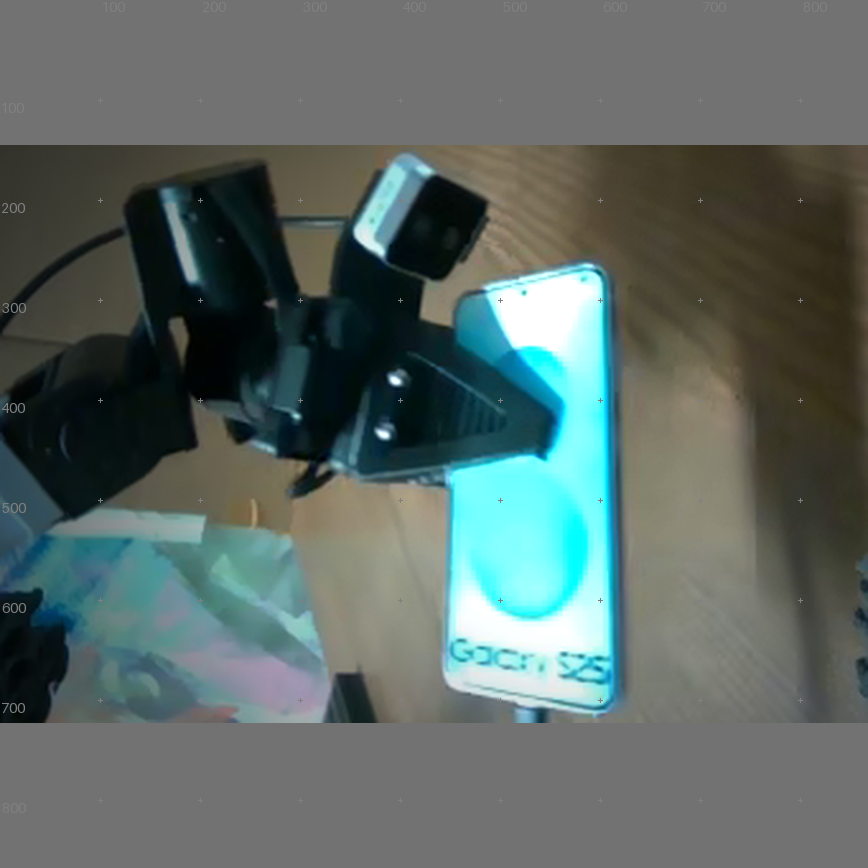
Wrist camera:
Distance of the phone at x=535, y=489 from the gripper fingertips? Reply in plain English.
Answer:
Close to 7.3 inches.
